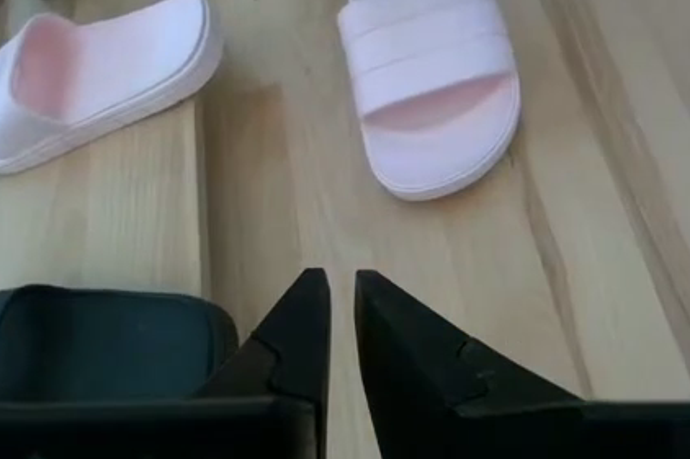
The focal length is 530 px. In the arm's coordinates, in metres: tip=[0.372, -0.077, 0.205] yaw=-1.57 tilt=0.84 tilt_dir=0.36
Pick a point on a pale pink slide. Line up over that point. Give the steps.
Pale pink slide: at (425, 40)
Spot straight below the gripper: (450, 376)
Offset right in the picture: about 0.014 m (measured parallel to the ground, though from here the point appears left of the landing spot)
Offset up in the picture: about 0.182 m
Picture right, in the arm's axes = (cos(yaw), sin(yaw)) = (cos(-1.57), sin(-1.57)) = (0.001, -1.000)
Picture up, in the arm's axes = (-sin(yaw), cos(yaw)) = (1.000, 0.001)
Move = offset right * picture right + offset up * picture up = 0.014 * (0.001, -1.000) + 0.182 * (1.000, 0.001) = (0.182, -0.014) m
Target = tip + move = (0.372, -0.077) + (0.182, -0.014) = (0.554, -0.091) m
Length of the move = sqrt(0.182^2 + (-0.014)^2) = 0.183 m
Lined up to begin with (within 0.02 m)? 0.183 >= 0.02, so no
